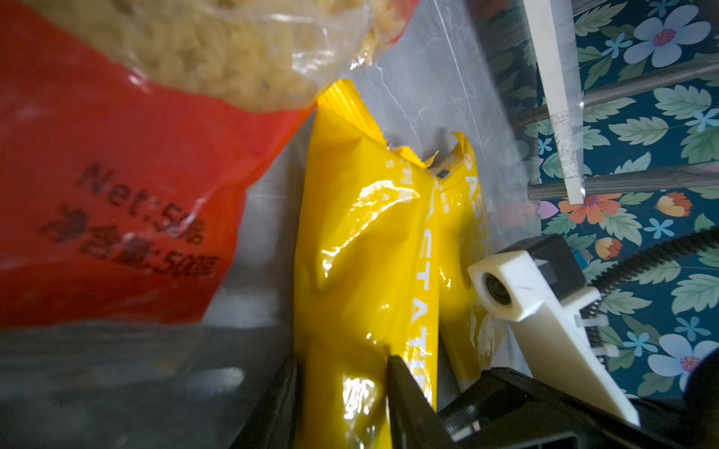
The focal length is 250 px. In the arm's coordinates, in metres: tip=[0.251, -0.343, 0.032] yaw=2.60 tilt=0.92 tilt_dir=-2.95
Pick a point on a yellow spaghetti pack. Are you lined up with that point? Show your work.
Yellow spaghetti pack: pixel (368, 236)
Where the gripper would land, going straight down: (343, 372)
Offset right in the image ≈ -0.001 m
Offset up in the image ≈ 0.048 m
Image right, in the arm's axes = (cos(yaw), sin(yaw)) = (cos(2.60), sin(2.60)) = (-0.857, 0.516)
Image up, in the arm's axes = (-sin(yaw), cos(yaw)) = (-0.516, -0.857)
Move = offset right × image right + offset up × image up = -0.001 × (-0.857, 0.516) + 0.048 × (-0.516, -0.857) = (-0.024, -0.042) m
Target = tip + move = (0.251, -0.343) + (-0.024, -0.042) = (0.227, -0.385) m
Distance to move = √((-0.024)² + (-0.042)²) = 0.048 m
Lined up (within 0.02 m)? 0.048 ≥ 0.02, so no
